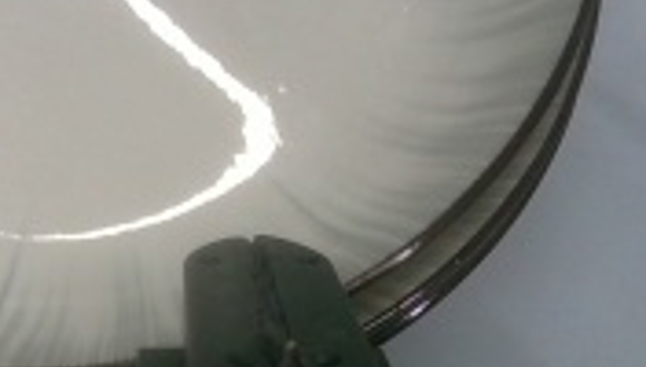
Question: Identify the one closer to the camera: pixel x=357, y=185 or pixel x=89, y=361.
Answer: Comparing pixel x=357, y=185 with pixel x=89, y=361, the nearer to the camera is pixel x=89, y=361.

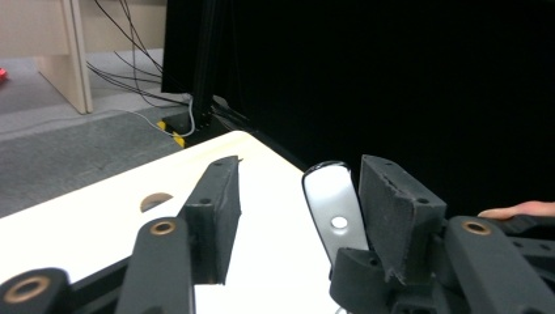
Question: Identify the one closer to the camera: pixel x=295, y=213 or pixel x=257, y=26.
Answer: Comparing pixel x=295, y=213 with pixel x=257, y=26, the nearer to the camera is pixel x=295, y=213.

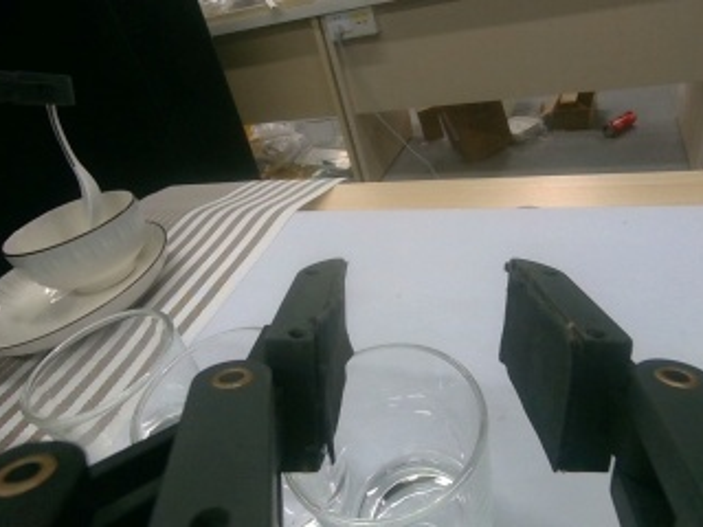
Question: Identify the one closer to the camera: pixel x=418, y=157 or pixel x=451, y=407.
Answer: Comparing pixel x=418, y=157 with pixel x=451, y=407, the nearer to the camera is pixel x=451, y=407.

